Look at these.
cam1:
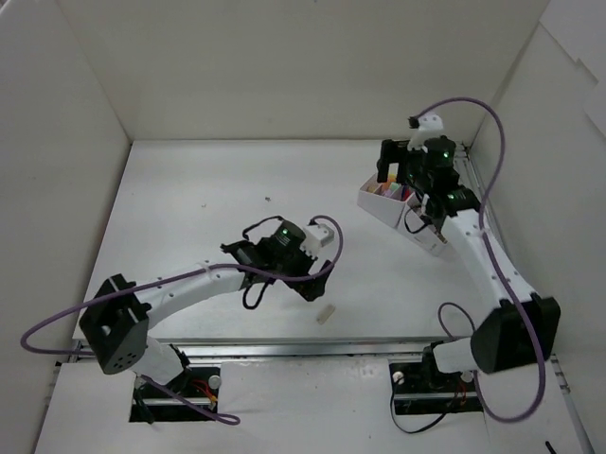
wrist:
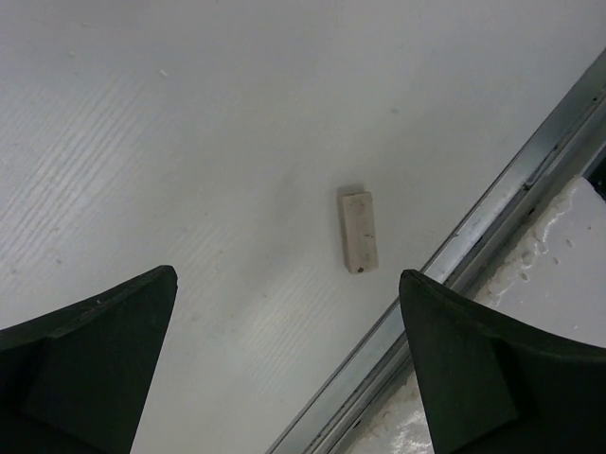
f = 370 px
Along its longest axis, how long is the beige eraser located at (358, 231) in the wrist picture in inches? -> 2.2
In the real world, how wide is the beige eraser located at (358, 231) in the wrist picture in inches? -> 0.8
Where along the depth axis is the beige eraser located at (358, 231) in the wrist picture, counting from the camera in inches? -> 9.7
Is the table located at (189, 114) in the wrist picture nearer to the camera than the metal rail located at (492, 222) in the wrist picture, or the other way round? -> table
